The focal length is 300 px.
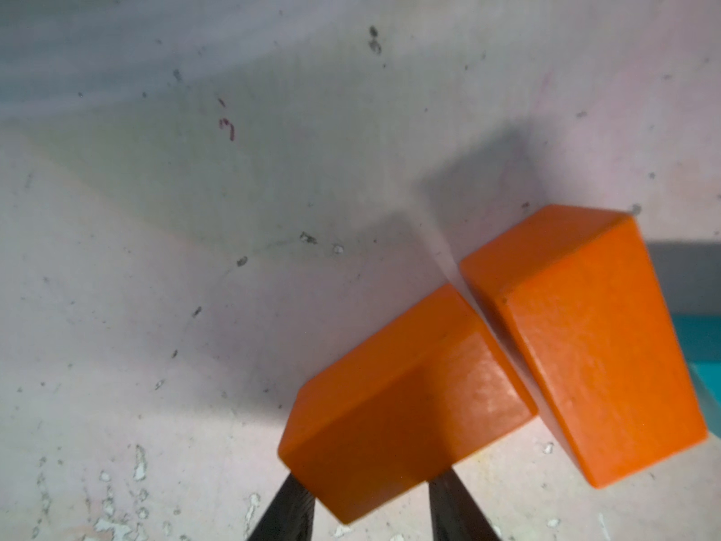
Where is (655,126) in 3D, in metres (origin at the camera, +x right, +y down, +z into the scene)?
(0.076, -0.034, 0.076)

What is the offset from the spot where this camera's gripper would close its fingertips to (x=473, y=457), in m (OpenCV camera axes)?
(0.037, 0.009, 0.012)

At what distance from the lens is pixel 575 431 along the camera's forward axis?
0.067m

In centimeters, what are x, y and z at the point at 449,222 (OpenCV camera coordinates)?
(2.5, -1.2, 8.5)

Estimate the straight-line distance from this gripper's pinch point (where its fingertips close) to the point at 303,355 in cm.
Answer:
3.7

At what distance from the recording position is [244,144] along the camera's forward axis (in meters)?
0.084

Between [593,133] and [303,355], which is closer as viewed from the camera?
[593,133]

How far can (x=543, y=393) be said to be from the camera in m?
0.066

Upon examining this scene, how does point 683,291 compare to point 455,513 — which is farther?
point 683,291

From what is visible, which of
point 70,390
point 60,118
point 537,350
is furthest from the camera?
point 70,390

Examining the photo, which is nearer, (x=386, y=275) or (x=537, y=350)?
(x=537, y=350)

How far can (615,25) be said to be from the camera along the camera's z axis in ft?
0.235

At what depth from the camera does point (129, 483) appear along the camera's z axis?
118 mm

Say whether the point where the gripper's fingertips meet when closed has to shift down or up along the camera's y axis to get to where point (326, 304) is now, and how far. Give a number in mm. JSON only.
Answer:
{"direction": "up", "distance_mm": 44}

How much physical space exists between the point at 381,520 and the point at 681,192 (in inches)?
5.58

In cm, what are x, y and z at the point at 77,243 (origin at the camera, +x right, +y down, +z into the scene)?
(-8.4, -0.7, 9.4)

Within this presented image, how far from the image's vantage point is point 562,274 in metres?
0.058

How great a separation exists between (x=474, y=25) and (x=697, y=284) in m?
0.094

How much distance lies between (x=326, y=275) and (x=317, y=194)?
0.022m

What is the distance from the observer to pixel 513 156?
0.080 metres

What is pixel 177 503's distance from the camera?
0.391ft

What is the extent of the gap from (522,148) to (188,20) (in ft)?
0.290

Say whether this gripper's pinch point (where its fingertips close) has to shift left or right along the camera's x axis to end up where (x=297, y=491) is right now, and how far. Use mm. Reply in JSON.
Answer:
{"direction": "left", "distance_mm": 20}

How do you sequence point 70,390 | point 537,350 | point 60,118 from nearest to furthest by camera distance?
point 537,350 < point 60,118 < point 70,390

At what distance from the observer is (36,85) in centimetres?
8.4

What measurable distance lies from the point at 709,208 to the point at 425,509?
0.129 metres
